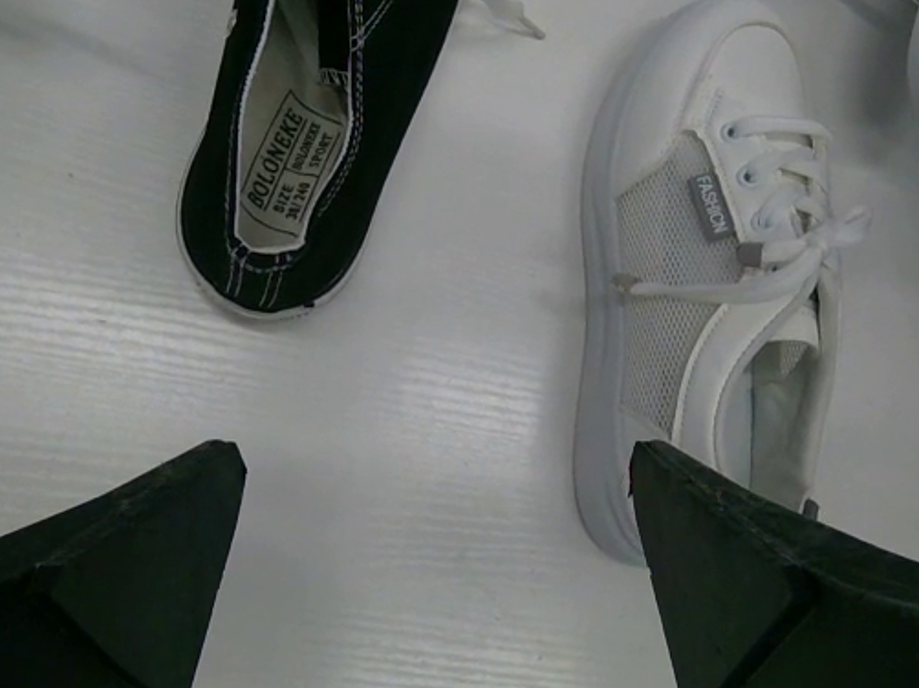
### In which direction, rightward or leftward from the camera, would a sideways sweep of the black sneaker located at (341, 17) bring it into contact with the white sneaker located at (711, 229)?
rightward

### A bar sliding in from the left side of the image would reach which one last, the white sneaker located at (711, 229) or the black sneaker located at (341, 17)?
the white sneaker

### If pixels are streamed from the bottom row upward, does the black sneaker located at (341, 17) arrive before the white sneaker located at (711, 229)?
no

